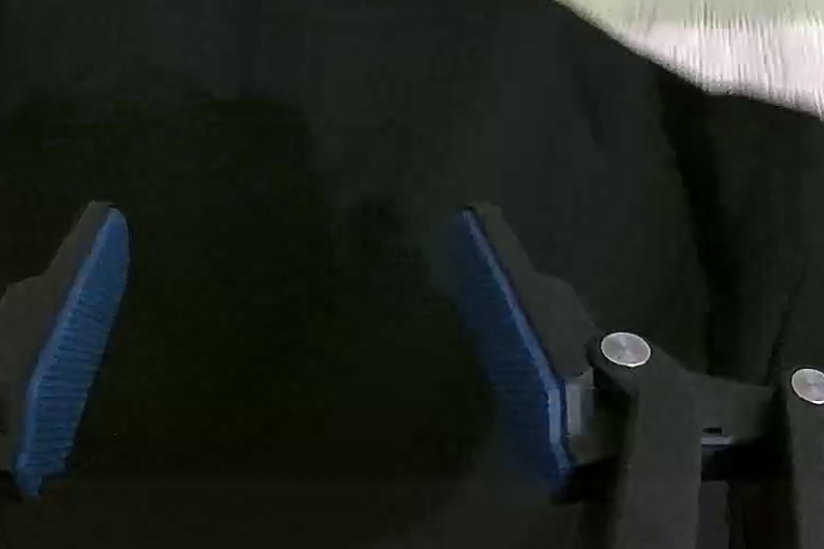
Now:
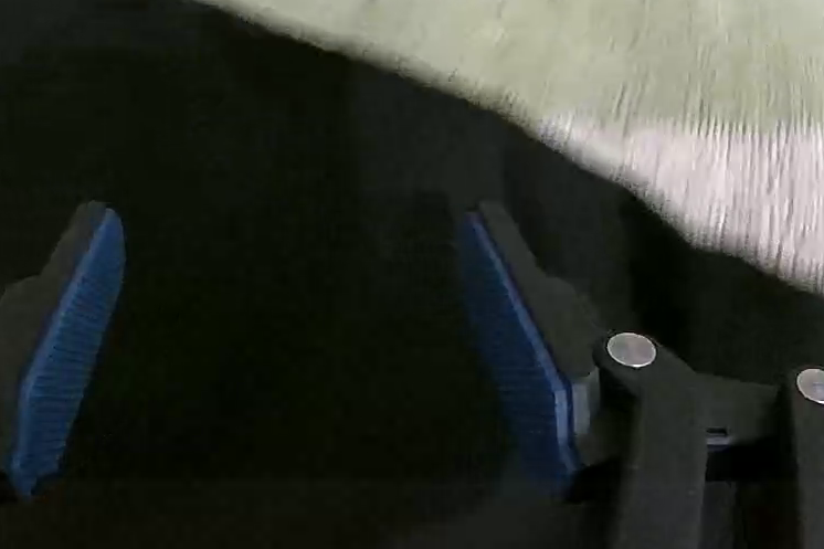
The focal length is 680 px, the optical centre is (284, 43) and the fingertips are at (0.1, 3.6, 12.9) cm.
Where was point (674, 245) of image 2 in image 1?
[698, 103]
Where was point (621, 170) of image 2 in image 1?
[649, 50]
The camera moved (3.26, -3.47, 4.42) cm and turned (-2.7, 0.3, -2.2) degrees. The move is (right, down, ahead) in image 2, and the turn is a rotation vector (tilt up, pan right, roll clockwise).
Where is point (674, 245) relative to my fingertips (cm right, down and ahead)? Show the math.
Same point in image 1: (698, 103)
Lens distortion: too large to triangulate
Depth ≈ 13.1 cm
Right of the camera ≈ 8.8 cm
Down from the camera ≈ 4.6 cm
Offset = (right, down, depth) - fingertips = (8.8, 4.6, 13.1) - (0.1, 3.6, 12.9) = (8.7, 1.0, 0.2) cm
Between the fingers? no
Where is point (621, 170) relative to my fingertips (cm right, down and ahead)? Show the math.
Same point in image 1: (649, 50)
Lens distortion: noticeable, but triangulation still works here
With the camera's turn undone = (649, 50) rotated by (2.7, -0.3, 2.2) degrees = (645, 32)
Disparity in y = 32 - 170 = -138 px
Pixels from centre = 32 - 43 = -11 px
Depth = (focal length * move down - pixels from centre * move ahead) / disparity = (680 * (-3.47) - (-11) * 4.42) / (-138) = (-2359.6 - (-48.62)) / (-138) = -2310.98 / (-138) = 16.7 cm
Right of the camera ≈ 9.2 cm
Down from the camera ≈ 3.5 cm
Offset = (right, down, depth) - fingertips = (9.2, 3.5, 16.7) - (0.1, 3.6, 12.9) = (9.1, -0.1, 3.8) cm
Between the fingers? no
